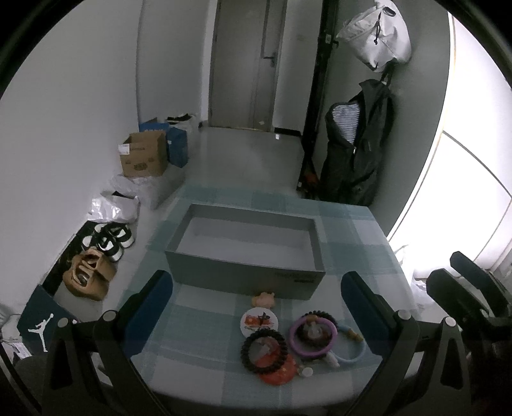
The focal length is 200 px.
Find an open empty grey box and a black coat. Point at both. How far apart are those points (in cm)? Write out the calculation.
Open empty grey box: pixel (246, 253), depth ≈ 28.9 cm
Black coat: pixel (358, 150), depth ≈ 49.6 cm
Gap in the image plane ≈ 40.1 cm
Depth gap = 49.6 - 28.9 = 20.7 cm
Straight-line distance = sqrt(gap in the image plane^2 + depth gap^2) = sqrt(40.1^2 + 20.7^2) = 45.1 cm
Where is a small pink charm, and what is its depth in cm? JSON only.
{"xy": [264, 300], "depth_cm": 21.4}
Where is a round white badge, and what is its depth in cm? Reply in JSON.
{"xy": [259, 321], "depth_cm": 19.8}
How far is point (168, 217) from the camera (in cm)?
33.1
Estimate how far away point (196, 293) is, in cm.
22.8
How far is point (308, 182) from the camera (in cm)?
121.0
